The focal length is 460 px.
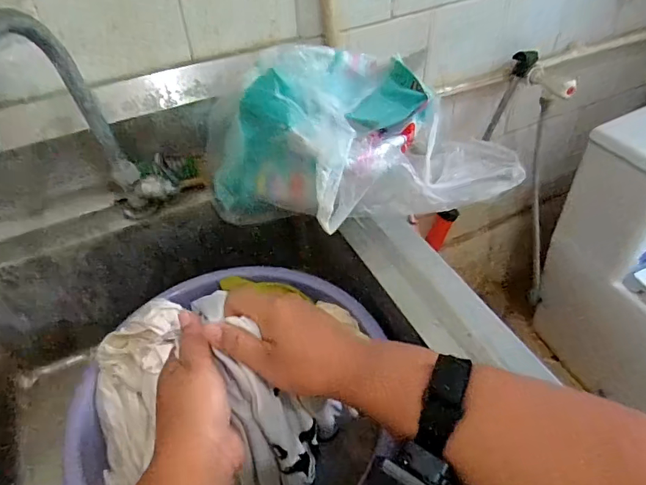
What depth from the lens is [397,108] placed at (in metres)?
0.548

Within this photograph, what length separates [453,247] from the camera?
1.214m

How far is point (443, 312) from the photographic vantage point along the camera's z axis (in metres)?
0.451

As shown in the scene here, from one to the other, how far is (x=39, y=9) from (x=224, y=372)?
440 millimetres

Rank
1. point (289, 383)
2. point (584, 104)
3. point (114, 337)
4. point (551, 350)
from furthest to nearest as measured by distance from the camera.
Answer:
point (551, 350) → point (584, 104) → point (114, 337) → point (289, 383)

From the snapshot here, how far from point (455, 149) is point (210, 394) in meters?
0.413

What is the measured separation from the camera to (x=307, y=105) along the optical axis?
436mm

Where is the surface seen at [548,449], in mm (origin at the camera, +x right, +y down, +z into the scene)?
(146, 134, 299)

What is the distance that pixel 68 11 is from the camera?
508 mm

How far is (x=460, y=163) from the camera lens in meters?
0.565

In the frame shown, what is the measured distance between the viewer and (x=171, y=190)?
554 mm

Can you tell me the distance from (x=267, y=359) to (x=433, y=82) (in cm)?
63.8

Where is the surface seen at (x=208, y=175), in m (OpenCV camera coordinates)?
(-0.150, -0.088, 0.604)

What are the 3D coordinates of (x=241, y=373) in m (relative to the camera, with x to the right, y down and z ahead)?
(-0.063, 0.102, 0.358)

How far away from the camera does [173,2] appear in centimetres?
55.5

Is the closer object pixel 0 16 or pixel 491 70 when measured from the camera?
pixel 0 16

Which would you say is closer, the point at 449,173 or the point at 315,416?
the point at 315,416

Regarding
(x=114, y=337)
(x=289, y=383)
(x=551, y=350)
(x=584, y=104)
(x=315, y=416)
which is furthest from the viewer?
(x=551, y=350)

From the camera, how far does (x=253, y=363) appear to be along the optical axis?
0.345 meters

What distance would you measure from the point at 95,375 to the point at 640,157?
0.882 meters

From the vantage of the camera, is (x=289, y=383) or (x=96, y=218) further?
(x=96, y=218)

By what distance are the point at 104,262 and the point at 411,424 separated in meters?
0.455

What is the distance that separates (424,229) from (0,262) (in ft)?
2.479
